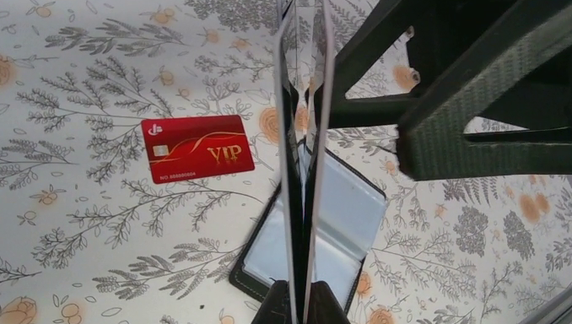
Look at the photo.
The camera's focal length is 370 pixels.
Q1. Pick the nearer of the spot at (369, 92) and the spot at (345, 225).
A1. The spot at (345, 225)

Q2. Pick the nearer of the spot at (110, 162) and the spot at (413, 236).
A2. The spot at (110, 162)

Q3. What's the depth to the spot at (113, 180) in m?
A3. 0.26 m

Q4. distance the spot at (110, 162) and the spot at (413, 236)
(Unit: m)
A4. 0.29 m

Q5. What's the distance to the spot at (184, 213) from the camera position in m?
A5. 0.28 m

Q6. The spot at (94, 66) — depth in m?
A6. 0.29 m

Q7. The spot at (184, 213) from the spot at (94, 66), distance in m?
A7. 0.13 m

